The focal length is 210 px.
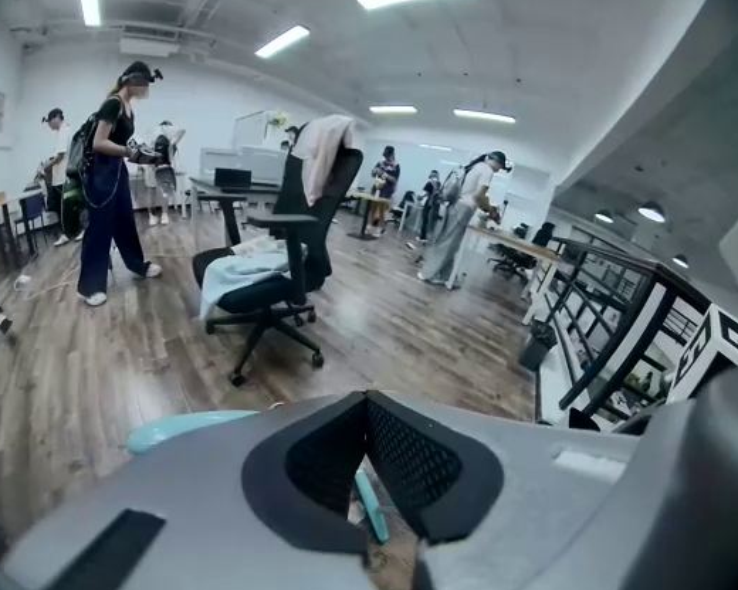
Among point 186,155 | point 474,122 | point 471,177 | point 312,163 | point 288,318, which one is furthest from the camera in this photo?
point 474,122

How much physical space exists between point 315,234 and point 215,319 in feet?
2.401

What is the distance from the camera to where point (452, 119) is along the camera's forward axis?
4209 millimetres

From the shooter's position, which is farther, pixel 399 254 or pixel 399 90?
pixel 399 90

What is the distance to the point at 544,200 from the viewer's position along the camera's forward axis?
387.4 cm

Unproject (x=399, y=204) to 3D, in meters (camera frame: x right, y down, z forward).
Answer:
(0.847, -2.479, 5.582)

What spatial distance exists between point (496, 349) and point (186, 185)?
4914 millimetres

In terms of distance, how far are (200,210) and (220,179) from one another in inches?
137.11

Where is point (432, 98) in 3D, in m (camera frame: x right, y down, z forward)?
(1.620, -4.918, 4.093)

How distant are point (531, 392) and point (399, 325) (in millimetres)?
1019

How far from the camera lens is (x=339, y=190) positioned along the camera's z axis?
85.5 centimetres

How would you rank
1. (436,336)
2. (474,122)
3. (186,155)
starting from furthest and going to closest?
(474,122) → (186,155) → (436,336)

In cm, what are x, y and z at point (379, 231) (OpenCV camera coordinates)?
(20.6, -121.5, 400.8)

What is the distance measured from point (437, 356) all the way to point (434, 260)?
1.295 meters

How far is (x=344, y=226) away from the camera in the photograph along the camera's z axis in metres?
4.104

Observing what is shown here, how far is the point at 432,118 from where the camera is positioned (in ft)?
14.591

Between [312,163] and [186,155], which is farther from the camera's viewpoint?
[186,155]

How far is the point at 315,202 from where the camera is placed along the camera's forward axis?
914mm

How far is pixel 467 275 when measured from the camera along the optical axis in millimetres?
3025

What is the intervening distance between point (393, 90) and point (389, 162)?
309.5cm

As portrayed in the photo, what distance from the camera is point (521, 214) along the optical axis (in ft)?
15.391

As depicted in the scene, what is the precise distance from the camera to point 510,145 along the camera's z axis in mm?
3755

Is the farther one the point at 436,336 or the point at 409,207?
the point at 409,207
